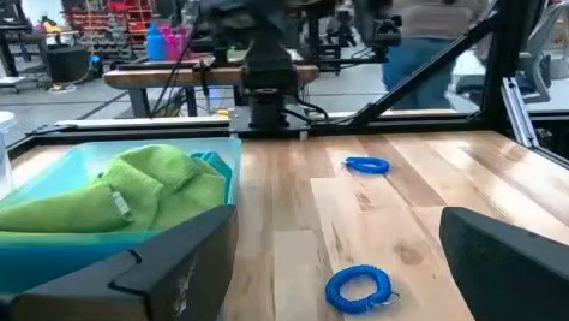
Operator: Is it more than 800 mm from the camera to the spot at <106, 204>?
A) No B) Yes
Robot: A
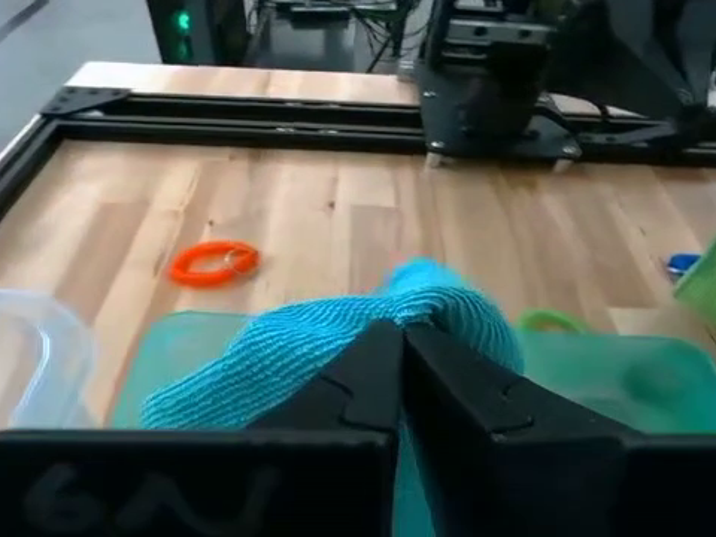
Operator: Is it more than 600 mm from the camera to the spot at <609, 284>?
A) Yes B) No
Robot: B
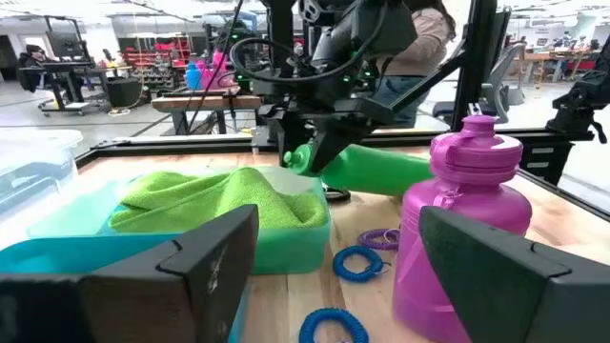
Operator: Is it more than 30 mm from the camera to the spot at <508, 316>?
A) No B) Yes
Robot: B
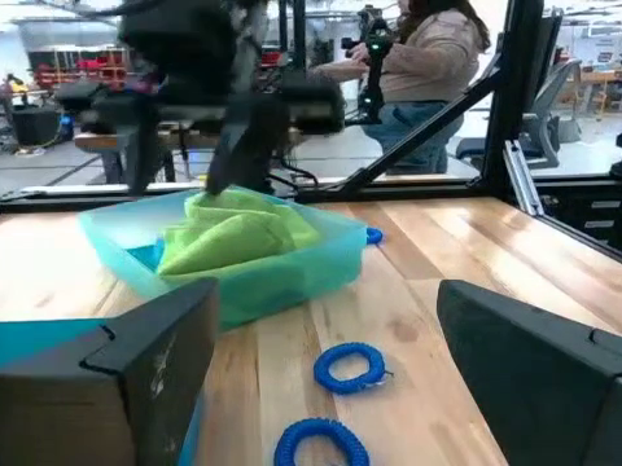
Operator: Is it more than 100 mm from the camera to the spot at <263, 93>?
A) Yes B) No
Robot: A
